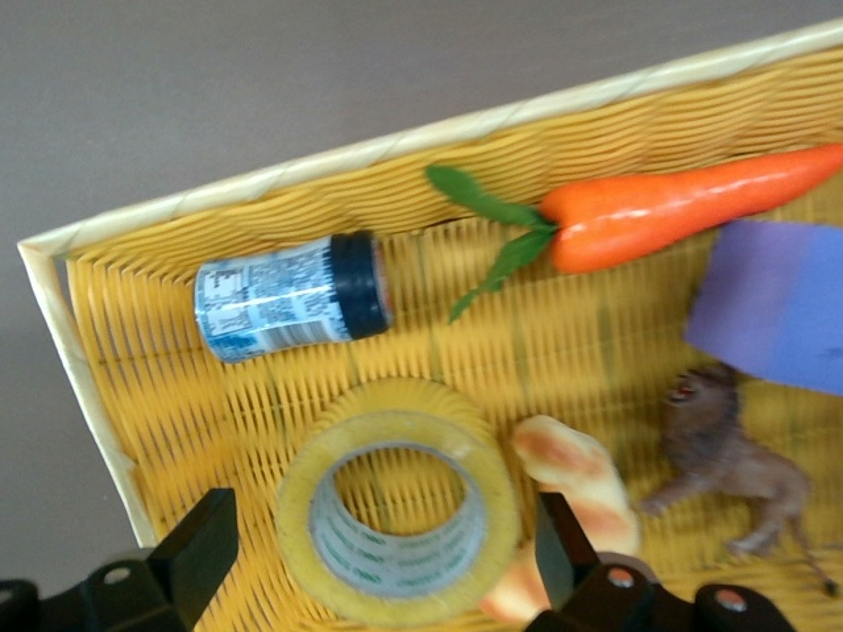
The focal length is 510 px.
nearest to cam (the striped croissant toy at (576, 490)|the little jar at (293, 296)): little jar
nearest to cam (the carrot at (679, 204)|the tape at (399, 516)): carrot
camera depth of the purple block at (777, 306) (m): 0.197
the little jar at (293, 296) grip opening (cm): 4.1
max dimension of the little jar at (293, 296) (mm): 82
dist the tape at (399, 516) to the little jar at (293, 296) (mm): 150
